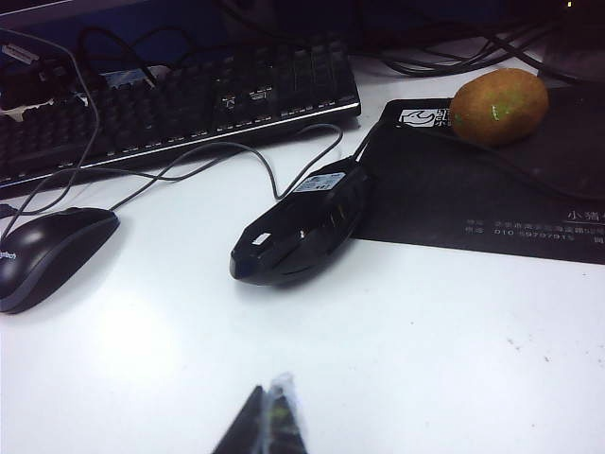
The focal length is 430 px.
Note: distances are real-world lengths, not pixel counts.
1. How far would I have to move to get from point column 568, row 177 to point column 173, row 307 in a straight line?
approx. 28.3 centimetres
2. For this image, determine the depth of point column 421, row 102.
approx. 42.5 centimetres
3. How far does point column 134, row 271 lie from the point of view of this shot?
approx. 31.9 centimetres
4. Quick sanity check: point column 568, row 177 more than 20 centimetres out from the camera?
yes
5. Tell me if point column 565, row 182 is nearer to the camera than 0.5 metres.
yes
